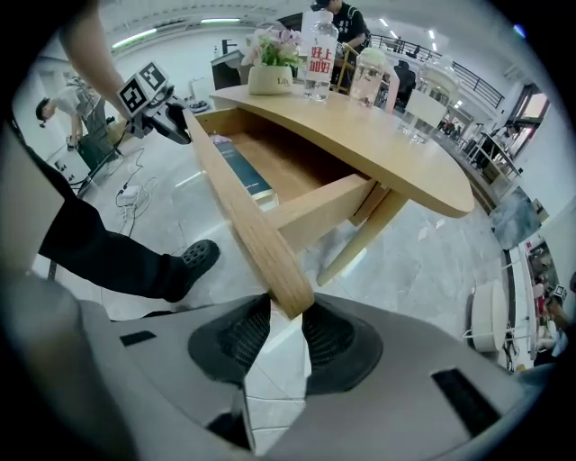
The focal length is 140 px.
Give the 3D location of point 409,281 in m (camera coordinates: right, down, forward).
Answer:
(0.558, 0.249, 0.479)

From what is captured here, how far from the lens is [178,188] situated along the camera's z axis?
0.702 meters

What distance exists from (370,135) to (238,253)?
1.771 feet

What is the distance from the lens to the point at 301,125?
147mm

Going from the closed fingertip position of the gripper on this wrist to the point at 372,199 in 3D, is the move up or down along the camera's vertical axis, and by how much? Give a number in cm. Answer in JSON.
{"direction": "up", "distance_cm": 9.2}

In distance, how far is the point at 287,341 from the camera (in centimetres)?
37.1

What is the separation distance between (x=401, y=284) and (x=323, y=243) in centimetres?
41.1

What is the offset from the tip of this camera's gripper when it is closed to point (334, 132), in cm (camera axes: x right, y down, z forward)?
(6.2, -16.5, 3.1)

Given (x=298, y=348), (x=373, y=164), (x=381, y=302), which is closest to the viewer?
(x=373, y=164)

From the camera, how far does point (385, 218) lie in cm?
18.4

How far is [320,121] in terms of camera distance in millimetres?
159

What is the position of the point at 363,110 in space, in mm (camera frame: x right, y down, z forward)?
(192, -299, 256)

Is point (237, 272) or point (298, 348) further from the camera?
point (237, 272)

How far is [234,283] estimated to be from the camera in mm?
465

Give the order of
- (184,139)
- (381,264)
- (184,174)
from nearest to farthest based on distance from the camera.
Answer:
(184,139), (381,264), (184,174)

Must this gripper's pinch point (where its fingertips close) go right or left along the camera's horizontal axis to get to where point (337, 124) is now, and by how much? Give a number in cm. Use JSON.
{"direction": "right", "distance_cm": 7.5}

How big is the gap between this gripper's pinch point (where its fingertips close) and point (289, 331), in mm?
409

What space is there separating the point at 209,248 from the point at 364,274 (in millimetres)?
616

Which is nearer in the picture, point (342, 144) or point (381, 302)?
point (342, 144)

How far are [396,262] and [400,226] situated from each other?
23.1 centimetres

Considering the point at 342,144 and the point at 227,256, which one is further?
the point at 227,256

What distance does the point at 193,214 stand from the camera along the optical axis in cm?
60.6

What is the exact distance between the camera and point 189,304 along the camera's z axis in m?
0.411

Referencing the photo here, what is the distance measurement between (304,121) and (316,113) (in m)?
0.055

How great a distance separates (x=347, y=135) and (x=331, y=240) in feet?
1.564

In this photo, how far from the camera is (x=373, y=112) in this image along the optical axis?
259 mm

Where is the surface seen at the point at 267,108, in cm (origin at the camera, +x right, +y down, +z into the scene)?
(-3.4, -20.1, 18.6)
